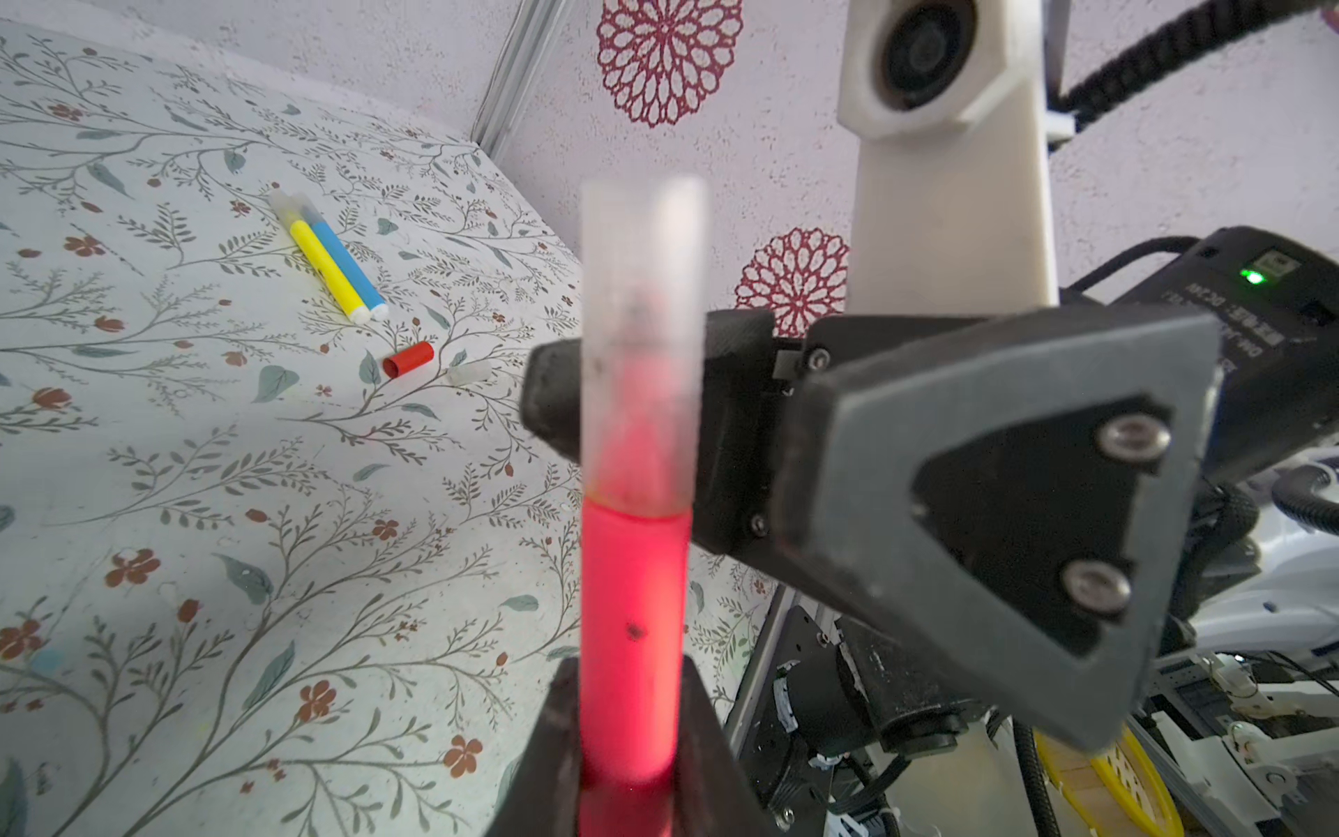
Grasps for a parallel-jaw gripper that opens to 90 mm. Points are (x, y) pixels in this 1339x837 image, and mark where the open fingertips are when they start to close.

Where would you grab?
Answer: [[391, 347], [423, 380]]

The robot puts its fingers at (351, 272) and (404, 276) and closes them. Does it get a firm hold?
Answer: No

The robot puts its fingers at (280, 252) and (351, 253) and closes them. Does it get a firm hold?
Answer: Yes

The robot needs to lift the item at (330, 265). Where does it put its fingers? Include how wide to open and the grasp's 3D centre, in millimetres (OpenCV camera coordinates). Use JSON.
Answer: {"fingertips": [[290, 271], [372, 276]], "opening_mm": 61, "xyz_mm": [-238, -105, 379]}

